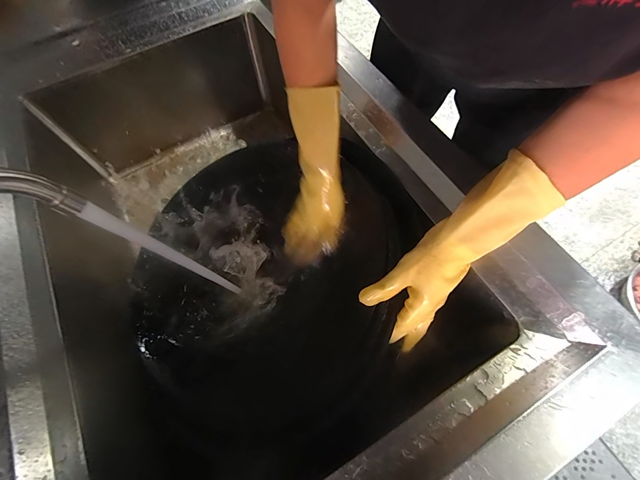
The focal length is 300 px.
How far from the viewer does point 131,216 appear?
0.749 meters

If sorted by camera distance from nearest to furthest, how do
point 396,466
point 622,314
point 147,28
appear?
point 396,466 → point 622,314 → point 147,28

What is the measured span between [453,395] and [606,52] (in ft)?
1.131

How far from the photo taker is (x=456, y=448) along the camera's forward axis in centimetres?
30.1

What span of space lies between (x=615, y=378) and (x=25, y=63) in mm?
1093

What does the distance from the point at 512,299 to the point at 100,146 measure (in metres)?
0.875

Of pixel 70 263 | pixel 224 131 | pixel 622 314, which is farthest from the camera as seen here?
pixel 224 131

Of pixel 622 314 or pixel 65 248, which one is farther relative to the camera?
pixel 65 248

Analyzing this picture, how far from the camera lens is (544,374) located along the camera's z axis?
1.076 feet

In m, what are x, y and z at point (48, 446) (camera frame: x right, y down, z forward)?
(-0.302, 0.229, 0.328)

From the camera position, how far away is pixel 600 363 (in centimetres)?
32.2

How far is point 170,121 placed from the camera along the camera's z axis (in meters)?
0.785

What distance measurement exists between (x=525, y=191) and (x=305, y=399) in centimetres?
37.0

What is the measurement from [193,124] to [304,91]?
549 mm

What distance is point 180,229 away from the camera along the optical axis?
2.043 ft

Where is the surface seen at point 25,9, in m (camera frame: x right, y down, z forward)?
(-0.753, -0.588, 0.754)

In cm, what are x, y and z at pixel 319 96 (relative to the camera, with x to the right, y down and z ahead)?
(-0.1, -19.8, 40.8)

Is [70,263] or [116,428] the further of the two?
[70,263]

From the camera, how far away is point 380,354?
14.64 inches

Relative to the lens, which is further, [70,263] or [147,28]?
[147,28]

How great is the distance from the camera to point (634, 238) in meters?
1.234

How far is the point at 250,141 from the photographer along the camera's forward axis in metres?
0.883

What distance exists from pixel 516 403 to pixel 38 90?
931 mm
